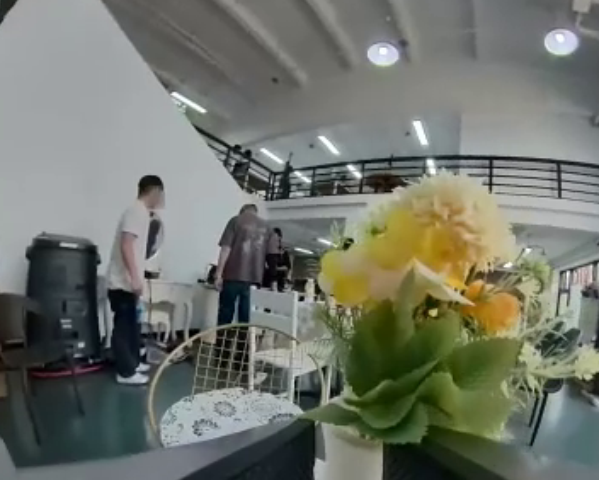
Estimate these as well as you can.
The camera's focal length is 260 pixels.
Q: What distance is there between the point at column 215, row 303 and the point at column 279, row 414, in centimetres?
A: The 3D distance between the point at column 215, row 303 and the point at column 279, row 414 comes to 298.2 centimetres.
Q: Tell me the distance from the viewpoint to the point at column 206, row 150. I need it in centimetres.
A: The point at column 206, row 150 sits 365.4 centimetres from the camera.
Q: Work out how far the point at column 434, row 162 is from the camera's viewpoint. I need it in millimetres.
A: The z-distance from the camera to the point at column 434, row 162 is 5023 millimetres.
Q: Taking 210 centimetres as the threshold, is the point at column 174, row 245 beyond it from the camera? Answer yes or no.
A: yes
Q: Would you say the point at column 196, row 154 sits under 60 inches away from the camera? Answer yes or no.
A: no
